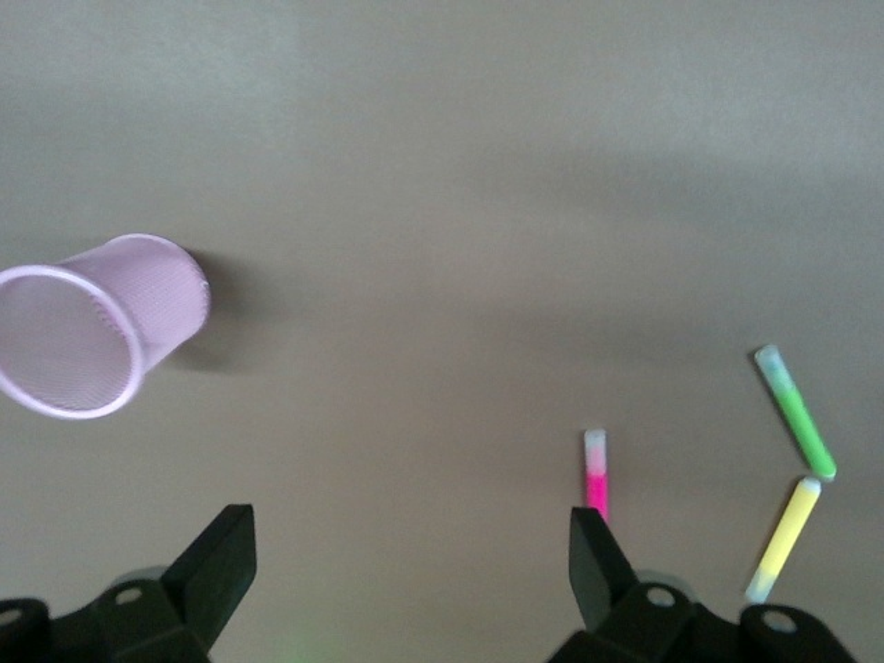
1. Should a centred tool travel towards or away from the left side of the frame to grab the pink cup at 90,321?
Towards
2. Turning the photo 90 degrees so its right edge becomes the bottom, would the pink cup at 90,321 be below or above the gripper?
Above
